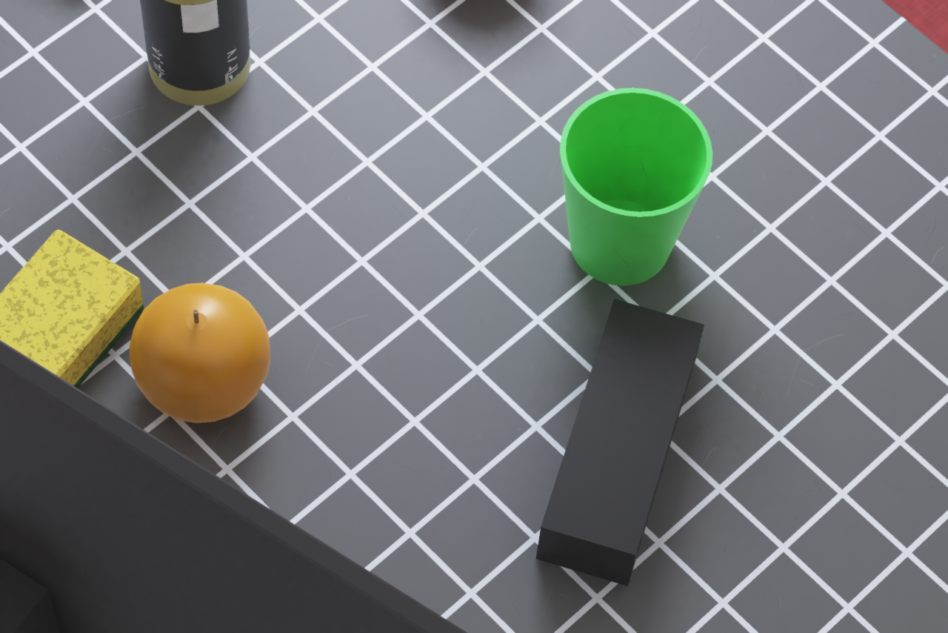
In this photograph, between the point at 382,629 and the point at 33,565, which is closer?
the point at 382,629

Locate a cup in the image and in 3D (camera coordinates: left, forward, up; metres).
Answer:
(631,173), at (-0.087, 1.399, 0.079)

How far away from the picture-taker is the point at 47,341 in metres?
1.33

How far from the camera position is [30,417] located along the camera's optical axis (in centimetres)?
84.8

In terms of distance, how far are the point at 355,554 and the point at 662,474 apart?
170mm

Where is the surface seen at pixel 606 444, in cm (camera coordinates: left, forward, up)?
(-6.9, 130.2, -6.6)

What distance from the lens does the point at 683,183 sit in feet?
4.50

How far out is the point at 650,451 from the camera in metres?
1.30

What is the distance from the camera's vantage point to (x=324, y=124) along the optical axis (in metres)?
1.44

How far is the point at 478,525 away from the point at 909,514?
22.9 centimetres

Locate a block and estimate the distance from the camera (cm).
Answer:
(619, 442), 130.2 cm

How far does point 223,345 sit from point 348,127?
19.9cm

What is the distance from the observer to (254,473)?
52.35 inches

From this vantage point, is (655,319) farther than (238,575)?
Yes

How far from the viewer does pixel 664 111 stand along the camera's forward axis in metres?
1.35

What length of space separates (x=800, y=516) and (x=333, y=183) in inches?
12.70

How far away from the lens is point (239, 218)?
140.6 cm

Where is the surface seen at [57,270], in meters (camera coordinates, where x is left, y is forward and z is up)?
(0.223, 1.347, 0.024)

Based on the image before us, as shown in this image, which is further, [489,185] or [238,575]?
[489,185]
